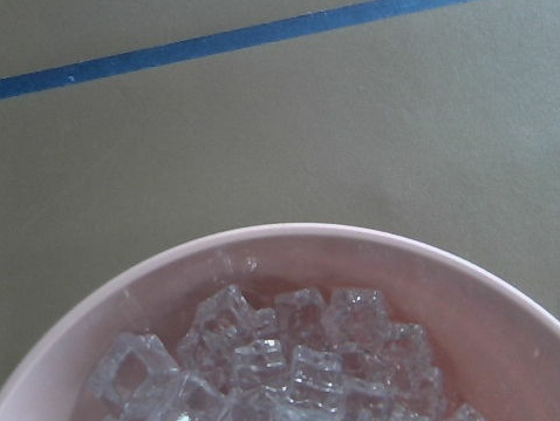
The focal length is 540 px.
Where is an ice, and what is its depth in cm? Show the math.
Location: (315, 374)
Opposite edges: (312, 407), (323, 352)
Apparent size = sqrt((323 - 312)^2 + (407 - 352)^2) = 56 px
True size ≈ 2.0 cm
Distance from the camera = focal length * true size / apparent size = 540 * 2.0 / 56 = 19.3 cm
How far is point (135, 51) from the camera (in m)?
0.27
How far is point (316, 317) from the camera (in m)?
0.21
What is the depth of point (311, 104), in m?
0.26
